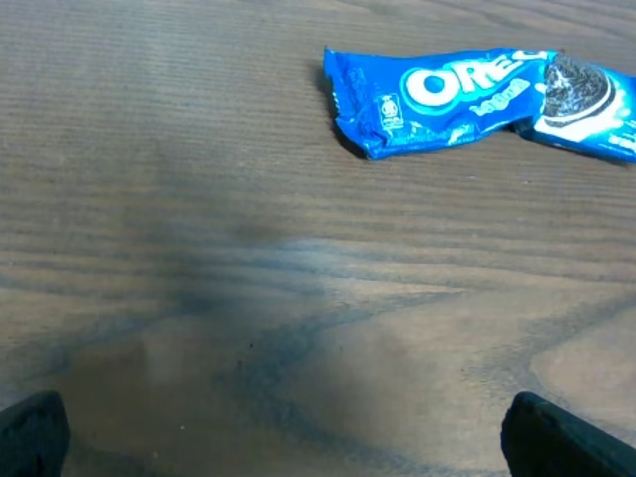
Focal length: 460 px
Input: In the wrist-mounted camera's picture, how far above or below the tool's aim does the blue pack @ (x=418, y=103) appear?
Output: 1.6 in up.
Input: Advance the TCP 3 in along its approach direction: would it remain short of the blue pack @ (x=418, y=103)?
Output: Yep.
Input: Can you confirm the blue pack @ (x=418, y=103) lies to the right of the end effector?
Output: Yep.
